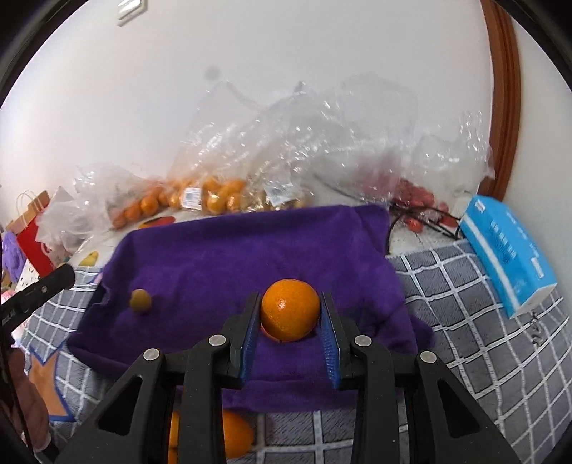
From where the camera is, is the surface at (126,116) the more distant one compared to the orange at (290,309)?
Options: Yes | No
Yes
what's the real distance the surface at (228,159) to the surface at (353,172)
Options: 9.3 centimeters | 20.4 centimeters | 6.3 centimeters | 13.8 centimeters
20.4 centimeters
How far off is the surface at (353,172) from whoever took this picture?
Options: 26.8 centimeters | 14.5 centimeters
26.8 centimeters
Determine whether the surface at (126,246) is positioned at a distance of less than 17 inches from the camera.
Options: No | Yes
Yes
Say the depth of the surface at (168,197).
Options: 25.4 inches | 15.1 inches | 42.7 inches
15.1 inches
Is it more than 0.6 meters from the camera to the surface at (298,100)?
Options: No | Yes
No
